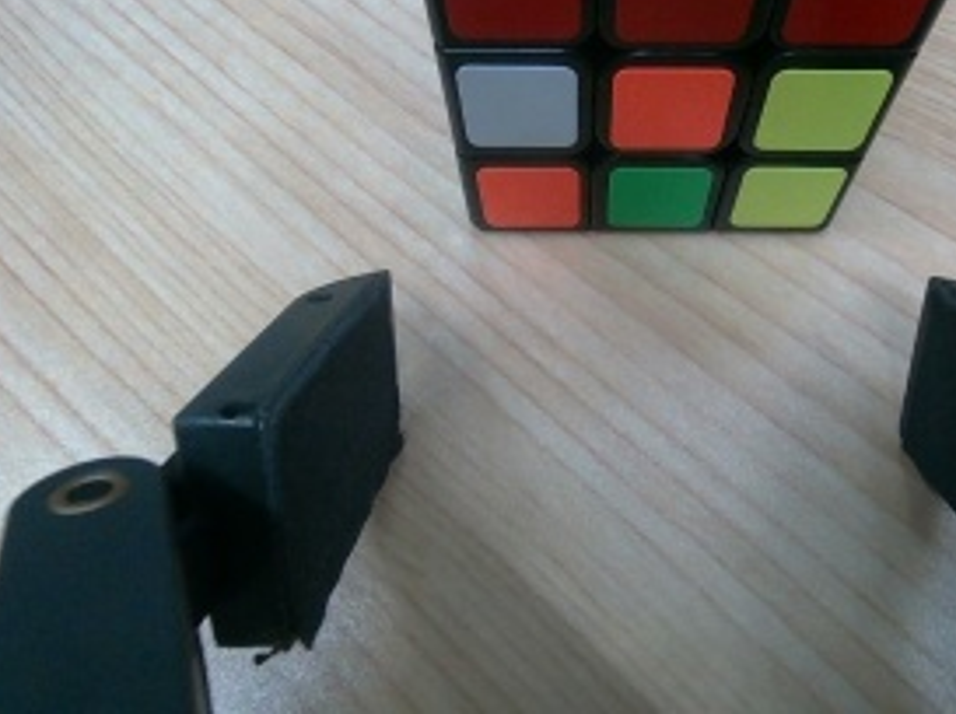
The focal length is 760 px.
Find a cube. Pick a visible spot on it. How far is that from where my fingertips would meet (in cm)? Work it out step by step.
Where the fingertips would meet: pixel (636, 337), depth ≈ 11.2 cm
Cube: pixel (684, 19), depth ≈ 8.2 cm
Forward = object depth - fingertip depth = 8.2 - 11.2 = -3.0 cm
Right of the fingertips ≈ 0.3 cm
Down from the fingertips ≈ -3.6 cm
Straight-line distance = √(forward² + right² + down²) = √((-3.0)² + 0.3² + (-3.6)²) = 4.7 cm
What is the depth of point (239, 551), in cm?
6.0
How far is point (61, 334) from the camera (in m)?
0.11
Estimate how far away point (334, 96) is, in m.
0.13
